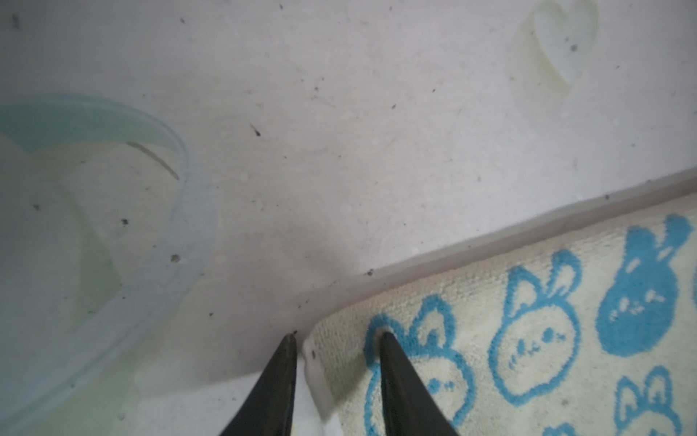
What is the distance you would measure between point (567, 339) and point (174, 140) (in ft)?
0.589

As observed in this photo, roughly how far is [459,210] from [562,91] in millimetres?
68

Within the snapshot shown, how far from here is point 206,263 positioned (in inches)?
3.50

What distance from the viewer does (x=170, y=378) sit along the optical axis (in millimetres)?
91

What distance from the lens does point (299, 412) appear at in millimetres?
101

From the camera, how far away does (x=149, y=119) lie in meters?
0.082

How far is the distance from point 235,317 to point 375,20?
11.6cm

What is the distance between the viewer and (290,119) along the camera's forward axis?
8.9 centimetres

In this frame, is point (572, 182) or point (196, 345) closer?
point (196, 345)

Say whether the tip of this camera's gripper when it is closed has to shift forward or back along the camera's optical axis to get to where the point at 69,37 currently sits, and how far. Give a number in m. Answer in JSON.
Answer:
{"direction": "back", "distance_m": 0.018}

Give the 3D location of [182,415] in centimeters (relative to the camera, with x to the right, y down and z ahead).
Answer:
(-6.0, 7.3, 9.3)

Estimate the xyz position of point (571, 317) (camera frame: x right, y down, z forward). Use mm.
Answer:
(105, 45, 111)

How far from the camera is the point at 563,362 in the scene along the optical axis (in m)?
0.113

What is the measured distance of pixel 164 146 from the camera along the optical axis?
3.27 inches

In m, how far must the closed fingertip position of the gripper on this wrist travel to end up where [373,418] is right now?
0.031

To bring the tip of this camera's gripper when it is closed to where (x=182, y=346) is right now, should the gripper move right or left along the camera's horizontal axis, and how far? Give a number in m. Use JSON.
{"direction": "left", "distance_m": 0.057}

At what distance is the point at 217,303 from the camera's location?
3.58 inches

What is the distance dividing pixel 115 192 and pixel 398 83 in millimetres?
106

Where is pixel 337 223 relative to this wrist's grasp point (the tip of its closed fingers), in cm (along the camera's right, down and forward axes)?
(0.0, -4.6, 0.2)

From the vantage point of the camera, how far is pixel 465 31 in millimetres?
97

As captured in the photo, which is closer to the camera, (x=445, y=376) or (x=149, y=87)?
(x=149, y=87)

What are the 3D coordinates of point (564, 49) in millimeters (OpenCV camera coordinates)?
(97, -65, 106)

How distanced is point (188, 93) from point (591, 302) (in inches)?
7.28

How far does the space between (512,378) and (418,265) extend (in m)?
0.065
